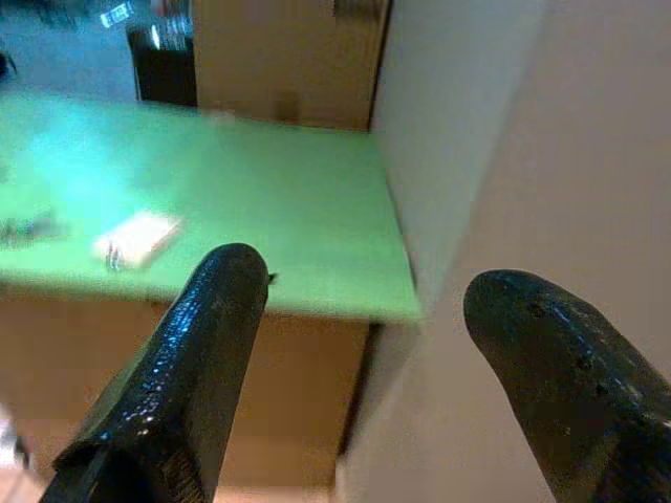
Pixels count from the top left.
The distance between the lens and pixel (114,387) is 0.06 metres.
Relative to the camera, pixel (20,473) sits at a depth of 0.78 metres.
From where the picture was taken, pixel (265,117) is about 0.82 metres away.
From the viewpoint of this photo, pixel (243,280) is 0.09 metres away.
